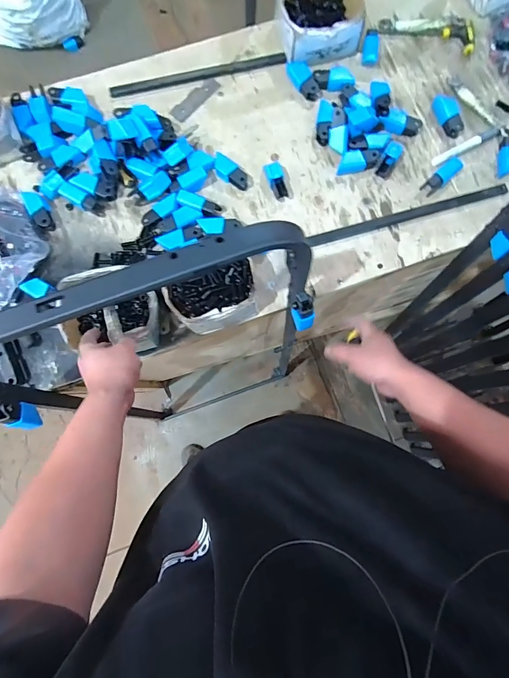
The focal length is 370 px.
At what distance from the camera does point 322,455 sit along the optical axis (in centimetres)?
33.1

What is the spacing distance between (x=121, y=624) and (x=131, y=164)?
2.414 ft

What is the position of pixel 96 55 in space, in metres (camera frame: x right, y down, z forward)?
(-0.772, -1.384, 1.785)

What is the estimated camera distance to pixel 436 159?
761mm

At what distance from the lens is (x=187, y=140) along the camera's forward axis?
750 millimetres

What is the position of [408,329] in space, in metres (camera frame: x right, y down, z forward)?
(0.456, -0.029, 1.083)

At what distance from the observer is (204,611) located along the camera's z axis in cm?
20.1

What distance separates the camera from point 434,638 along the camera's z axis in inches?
7.27

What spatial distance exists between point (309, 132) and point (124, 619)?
2.739 ft

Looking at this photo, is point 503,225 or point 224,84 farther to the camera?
point 224,84

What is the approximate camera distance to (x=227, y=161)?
72.4 cm

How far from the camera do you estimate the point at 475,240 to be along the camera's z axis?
694 mm

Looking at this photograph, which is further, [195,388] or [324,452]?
[195,388]

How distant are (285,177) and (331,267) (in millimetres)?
213

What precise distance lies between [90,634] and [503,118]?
1.065m

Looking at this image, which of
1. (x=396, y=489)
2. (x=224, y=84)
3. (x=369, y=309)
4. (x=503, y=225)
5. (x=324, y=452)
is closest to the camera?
(x=396, y=489)

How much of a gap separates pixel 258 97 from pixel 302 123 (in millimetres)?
108

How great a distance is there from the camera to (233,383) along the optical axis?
1428mm

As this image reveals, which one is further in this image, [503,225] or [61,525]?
[503,225]

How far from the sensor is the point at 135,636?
20.5 cm

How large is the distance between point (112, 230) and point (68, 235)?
0.289 ft

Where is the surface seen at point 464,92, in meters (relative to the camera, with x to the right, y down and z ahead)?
(0.451, -0.531, 0.788)

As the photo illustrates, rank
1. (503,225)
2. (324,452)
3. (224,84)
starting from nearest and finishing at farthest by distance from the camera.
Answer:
(324,452) < (503,225) < (224,84)
